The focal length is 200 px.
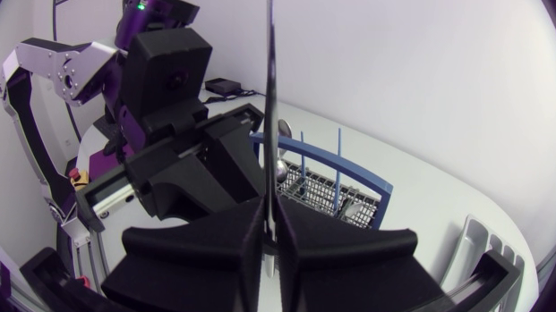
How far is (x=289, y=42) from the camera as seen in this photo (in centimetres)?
78.4

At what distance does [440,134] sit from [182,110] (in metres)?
0.714

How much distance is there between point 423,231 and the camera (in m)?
0.361

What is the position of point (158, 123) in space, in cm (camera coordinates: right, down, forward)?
(-6.8, -1.8, 10.1)

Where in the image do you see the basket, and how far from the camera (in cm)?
[326,189], 33.3 cm

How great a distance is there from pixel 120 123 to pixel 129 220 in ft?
1.330

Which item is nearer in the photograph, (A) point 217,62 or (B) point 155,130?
(B) point 155,130

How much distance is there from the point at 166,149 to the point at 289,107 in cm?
85.3

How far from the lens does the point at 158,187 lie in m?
0.087

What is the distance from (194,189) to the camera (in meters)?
0.096

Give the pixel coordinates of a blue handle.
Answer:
[353,162]

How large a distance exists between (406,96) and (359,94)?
179 millimetres

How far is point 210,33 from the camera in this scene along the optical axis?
1150 millimetres

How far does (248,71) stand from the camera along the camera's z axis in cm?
105.6

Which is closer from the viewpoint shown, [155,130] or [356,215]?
[155,130]

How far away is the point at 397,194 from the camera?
46.4cm

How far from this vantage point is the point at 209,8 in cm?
104.4

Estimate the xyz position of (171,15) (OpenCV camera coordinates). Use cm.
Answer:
(-7.7, -10.1, 10.6)

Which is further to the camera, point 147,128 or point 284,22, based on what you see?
point 284,22
